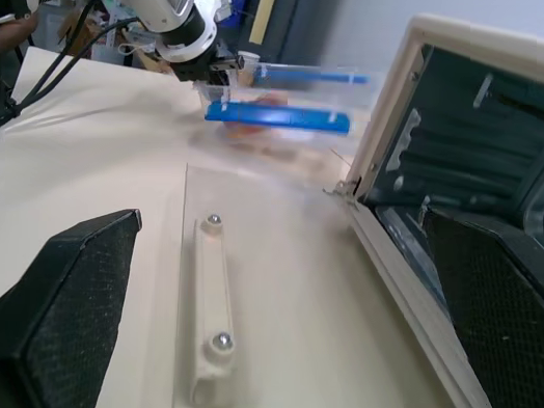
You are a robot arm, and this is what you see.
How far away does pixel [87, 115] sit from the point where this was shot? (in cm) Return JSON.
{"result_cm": 45.5}

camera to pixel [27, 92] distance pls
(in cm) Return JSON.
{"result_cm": 42.5}

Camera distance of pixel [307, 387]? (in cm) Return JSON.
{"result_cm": 21.9}

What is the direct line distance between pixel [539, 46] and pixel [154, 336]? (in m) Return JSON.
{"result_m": 0.251}

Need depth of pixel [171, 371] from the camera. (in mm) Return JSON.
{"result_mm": 207}

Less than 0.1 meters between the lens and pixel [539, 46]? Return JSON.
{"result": false}

